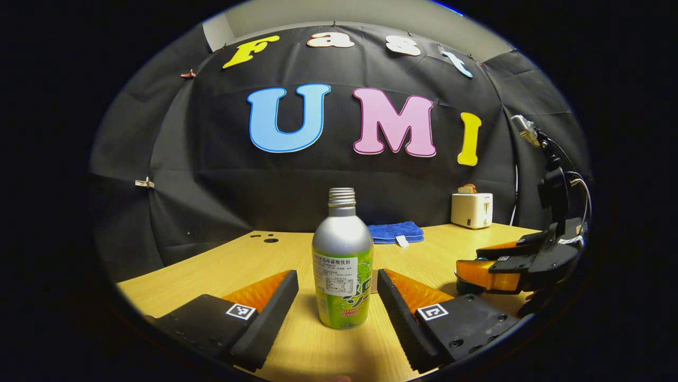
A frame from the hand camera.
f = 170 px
Q: In terms of distance to the camera, which is greater: the bottle at pixel (342,260) or the surface at (230,137)?
a. the surface at (230,137)
b. the bottle at pixel (342,260)
A: a.
Q: What depth does the camera see the surface at (197,227) at?
a. 53 centimeters
b. 113 centimeters
A: a.
Q: Estimate the camera's range to the surface at (251,112).
a. 21 centimeters
b. 33 centimeters
c. 52 centimeters
A: c.
Q: Range to the surface at (394,137)?
a. 119 centimeters
b. 59 centimeters
A: b.
Q: distance the surface at (251,112) and the bottle at pixel (342,260)
a. 35 centimeters
b. 66 centimeters
A: b.
Q: Report the depth value at the surface at (303,124).
a. 105 centimeters
b. 29 centimeters
c. 55 centimeters
d. 202 centimeters
A: c.
Q: Need depth of the surface at (394,139) from the camera.
a. 37 centimeters
b. 59 centimeters
c. 15 centimeters
d. 23 centimeters
A: b.
